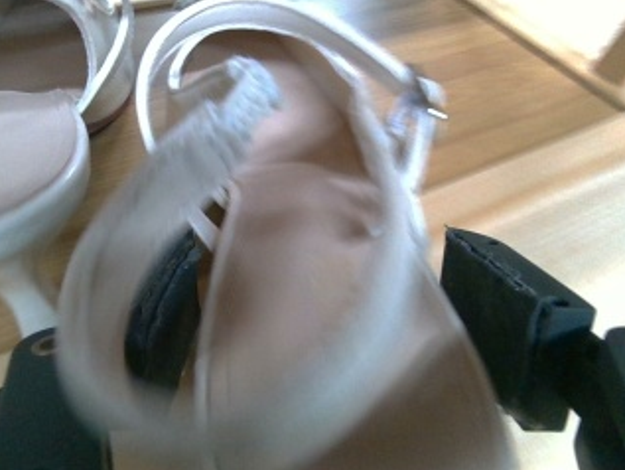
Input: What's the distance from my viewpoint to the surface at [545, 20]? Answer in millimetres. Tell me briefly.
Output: The depth of the surface at [545, 20] is 303 mm.
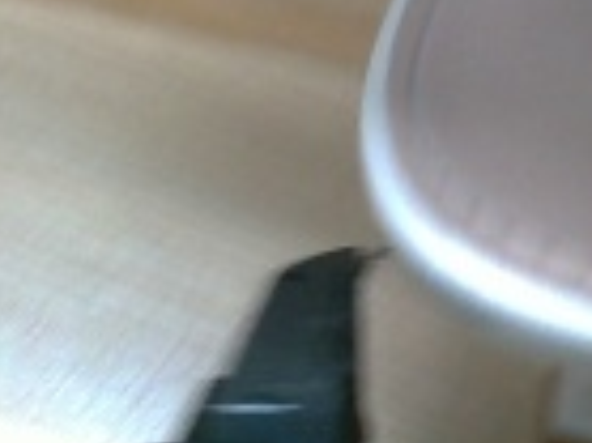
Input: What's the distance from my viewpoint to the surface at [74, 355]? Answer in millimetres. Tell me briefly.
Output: The depth of the surface at [74, 355] is 138 mm.
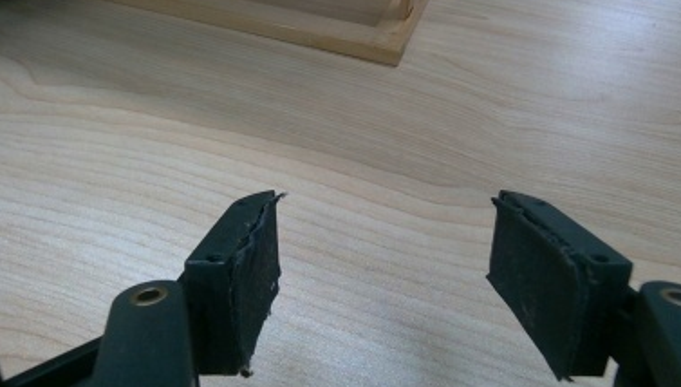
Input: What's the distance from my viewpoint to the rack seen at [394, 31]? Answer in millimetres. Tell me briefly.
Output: The depth of the rack seen at [394, 31] is 224 mm.
